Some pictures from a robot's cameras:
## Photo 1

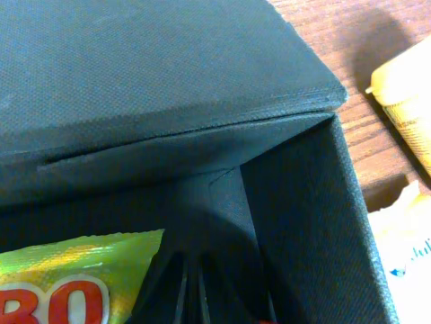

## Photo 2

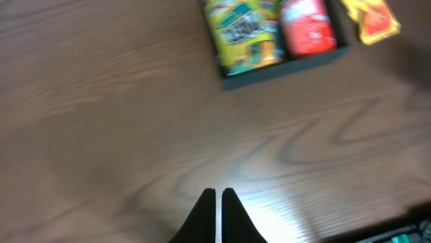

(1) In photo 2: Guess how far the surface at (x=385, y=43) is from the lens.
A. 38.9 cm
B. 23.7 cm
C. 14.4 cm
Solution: A
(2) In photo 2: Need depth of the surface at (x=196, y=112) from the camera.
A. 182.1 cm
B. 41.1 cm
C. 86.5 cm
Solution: B
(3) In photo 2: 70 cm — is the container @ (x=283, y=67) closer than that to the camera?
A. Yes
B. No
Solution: A
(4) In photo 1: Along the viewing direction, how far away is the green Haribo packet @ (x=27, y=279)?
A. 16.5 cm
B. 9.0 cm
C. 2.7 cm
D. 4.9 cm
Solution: B
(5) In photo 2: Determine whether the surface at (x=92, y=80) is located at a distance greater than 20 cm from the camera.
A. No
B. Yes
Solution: B
